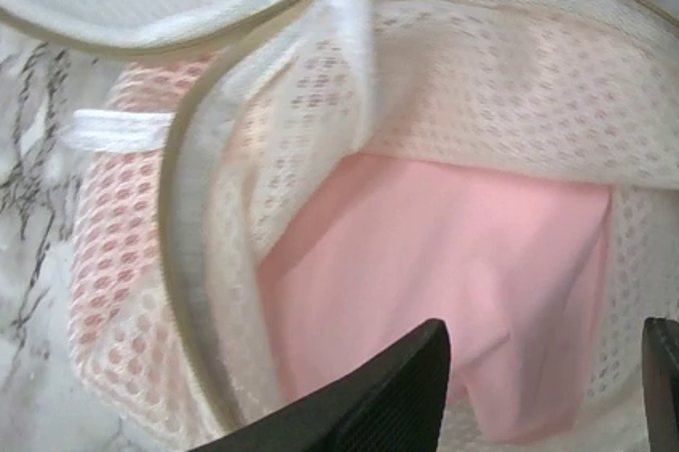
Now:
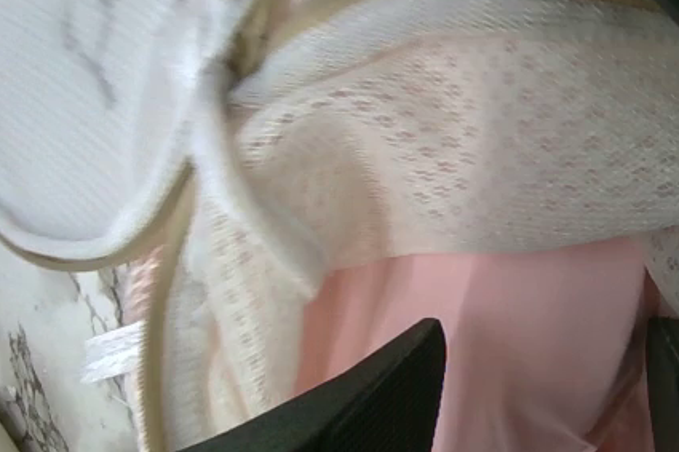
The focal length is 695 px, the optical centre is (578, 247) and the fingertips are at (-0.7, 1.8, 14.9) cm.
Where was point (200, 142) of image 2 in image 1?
out of view
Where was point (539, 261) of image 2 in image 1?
[541, 186]
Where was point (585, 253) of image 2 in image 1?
[574, 189]
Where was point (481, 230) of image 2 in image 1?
[518, 150]
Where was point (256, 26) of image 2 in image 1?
out of view
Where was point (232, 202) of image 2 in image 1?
[360, 51]
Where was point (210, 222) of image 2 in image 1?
[308, 58]
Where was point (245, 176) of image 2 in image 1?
[374, 39]
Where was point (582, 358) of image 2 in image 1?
[538, 265]
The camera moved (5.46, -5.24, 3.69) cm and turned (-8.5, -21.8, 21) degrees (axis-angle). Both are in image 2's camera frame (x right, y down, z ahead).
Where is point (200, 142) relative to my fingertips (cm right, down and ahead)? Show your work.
Match in image 1: out of view, so can't triangulate
Depth by eye ≈ 12.9 cm
Right of the camera = (x − centre x) × depth / focal length = (200 − 578) × 12.9 / 695 = -7.0 cm
Down from the camera = (y − centre y) × depth / focal length = (142 − 247) × 12.9 / 695 = -1.9 cm
Offset = (right, down, depth) − fingertips = (-7.0, -1.9, 12.9) − (-0.7, 1.8, 14.9) = (-6.3, -3.7, -2.0) cm
If I closed now, would that point be between the fingertips? no
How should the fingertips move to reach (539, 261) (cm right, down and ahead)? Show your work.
Match in image 1: (541, 186)
Lens distortion: small
Without the rotation = (541, 186) rotated by (8.5, 21.8, -21) degrees = (769, 44)
Shift in x = 769 − 539 = 230 px
Pixels from centre = 769 − 578 = 191 px
Depth = (focal length × move right − pixels from centre × move ahead) / shift = (695 × 5.46 − 191 × 3.69) / 230 = (3794.7 − 704.79) / 230 = 3089.91 / 230 = 13.4 cm
Right of the camera = (x − centre x) × depth / focal length = (539 − 578) × 13.4 / 695 = -0.8 cm
Down from the camera = (y − centre y) × depth / focal length = (261 − 247) × 13.4 / 695 = 0.3 cm
Offset = (right, down, depth) − fingertips = (-0.8, 0.3, 13.4) − (-0.7, 1.8, 14.9) = (-0.1, -1.5, -1.5) cm
If I closed now, would that point be between the fingertips? no
